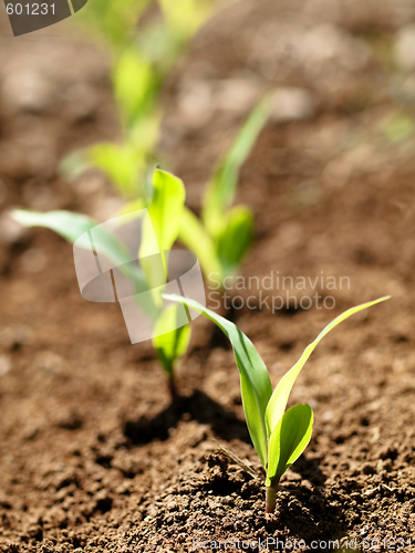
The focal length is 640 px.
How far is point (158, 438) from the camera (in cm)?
35.0
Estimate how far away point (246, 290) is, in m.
0.46
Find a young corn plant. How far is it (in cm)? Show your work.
Location: (143, 273)
Edges: (79, 214), (176, 393)
Size in the image = sqrt((176 - 79)**2 + (393 - 214)**2) = 204 px
Actual size ~ 10.0 cm
Distance from the camera = focal length * actual size / size in the image = 640 * 10.0 / 204 = 31.4 cm
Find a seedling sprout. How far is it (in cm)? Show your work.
Location: (267, 403)
Edges: (229, 321), (273, 509)
Size in the image = sqrt((273 - 229)**2 + (509 - 321)**2) = 193 px
Actual size ~ 8.2 cm
Distance from the camera = focal length * actual size / size in the image = 640 * 8.2 / 193 = 27.2 cm
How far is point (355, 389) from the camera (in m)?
0.36
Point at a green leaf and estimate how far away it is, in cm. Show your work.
Location: (247, 374)
Edges: (194, 301), (265, 465)
Size in the image = sqrt((265 - 194)**2 + (465 - 301)**2) = 179 px
Actual size ~ 7.7 cm
Distance from the camera = focal length * actual size / size in the image = 640 * 7.7 / 179 = 27.5 cm
